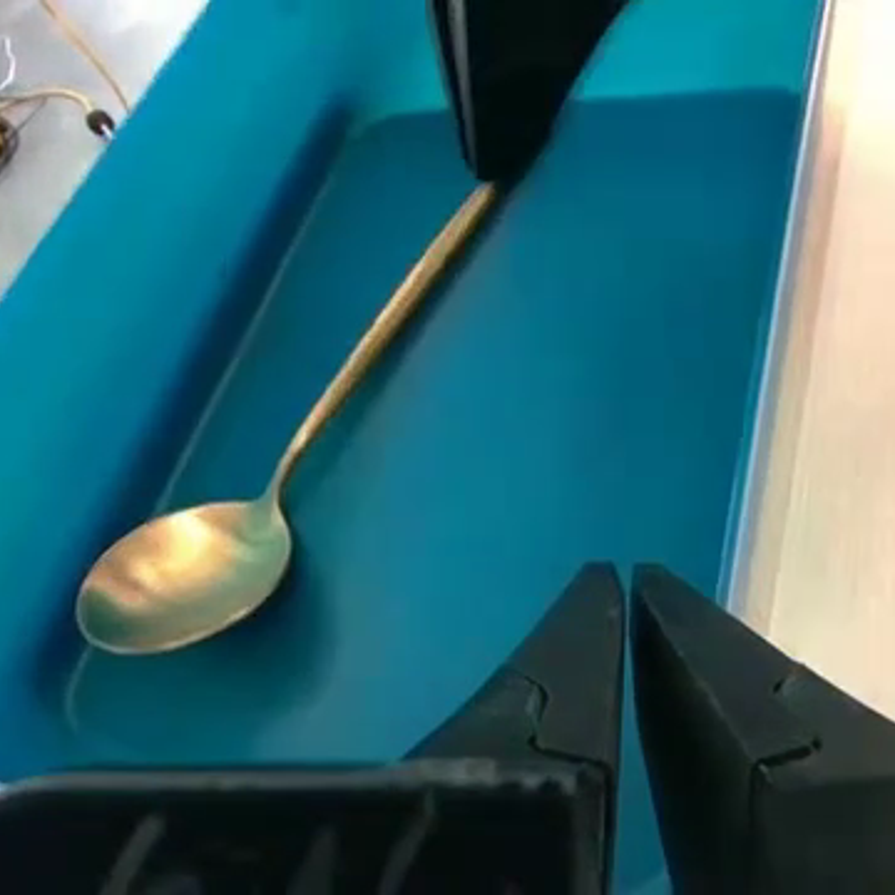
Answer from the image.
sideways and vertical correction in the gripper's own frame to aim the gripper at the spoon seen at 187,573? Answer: Left 10.3 cm and down 4.3 cm.
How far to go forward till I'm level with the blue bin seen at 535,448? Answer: 10.4 cm.
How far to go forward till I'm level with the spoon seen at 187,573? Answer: 8.6 cm.
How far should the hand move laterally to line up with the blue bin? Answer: Left 1.5 cm.
